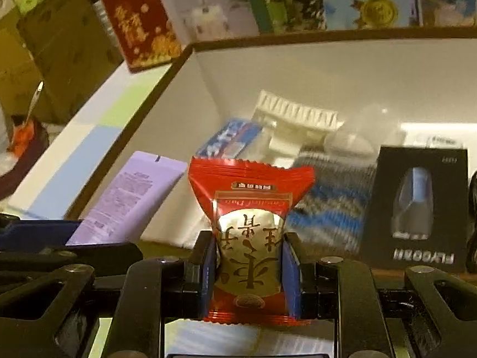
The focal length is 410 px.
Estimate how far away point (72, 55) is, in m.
1.265
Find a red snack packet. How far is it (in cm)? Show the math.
Position in the image: (247, 200)
Edges: (237, 323), (252, 161)
Size in the image = sqrt((252 - 237)^2 + (323 - 161)^2) = 163 px
Physical size: about 5.9 cm
Distance from the camera = focal length * physical size / size in the image = 410 * 5.9 / 163 = 14.8 cm
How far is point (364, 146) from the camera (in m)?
0.375
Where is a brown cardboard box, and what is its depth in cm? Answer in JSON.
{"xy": [60, 44], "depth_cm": 120.1}
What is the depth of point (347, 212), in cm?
33.2
